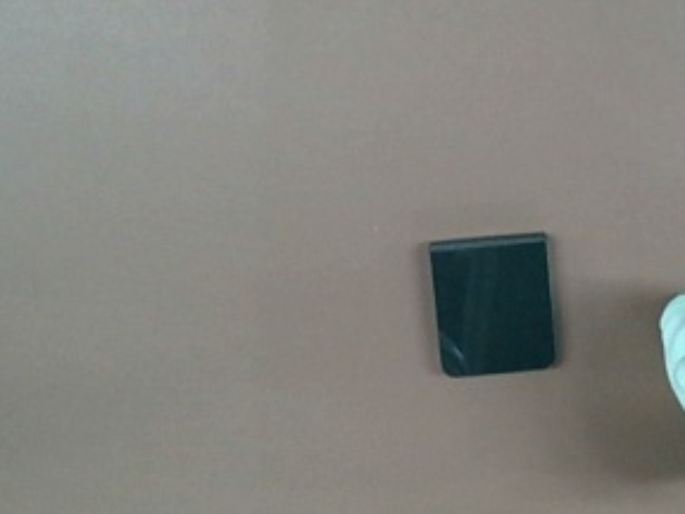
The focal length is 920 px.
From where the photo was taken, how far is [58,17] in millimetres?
578

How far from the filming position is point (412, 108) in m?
0.56

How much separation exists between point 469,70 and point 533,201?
88 millimetres

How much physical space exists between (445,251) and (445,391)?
9.1 cm

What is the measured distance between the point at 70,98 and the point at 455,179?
0.773ft

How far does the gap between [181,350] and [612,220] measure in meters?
0.28

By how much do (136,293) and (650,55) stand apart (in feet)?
1.14

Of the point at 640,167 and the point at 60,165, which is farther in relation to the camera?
the point at 60,165

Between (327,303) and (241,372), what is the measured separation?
71 millimetres

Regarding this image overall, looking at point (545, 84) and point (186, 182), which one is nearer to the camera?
point (545, 84)

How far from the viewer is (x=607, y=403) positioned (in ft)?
1.87

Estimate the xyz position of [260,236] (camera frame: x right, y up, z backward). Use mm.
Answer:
(-48, 12, -583)

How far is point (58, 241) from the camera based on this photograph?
602mm

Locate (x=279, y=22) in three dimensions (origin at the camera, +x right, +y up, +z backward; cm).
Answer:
(-3.5, 13.8, -55.9)

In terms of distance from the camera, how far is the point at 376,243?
57.3 cm

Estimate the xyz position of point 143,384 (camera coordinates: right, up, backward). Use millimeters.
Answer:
(-123, -81, -611)

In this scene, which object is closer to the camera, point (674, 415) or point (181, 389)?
point (674, 415)

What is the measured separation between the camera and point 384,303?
0.58 metres

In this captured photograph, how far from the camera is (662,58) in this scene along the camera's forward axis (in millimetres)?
527

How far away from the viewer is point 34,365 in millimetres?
619

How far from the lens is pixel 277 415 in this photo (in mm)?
602
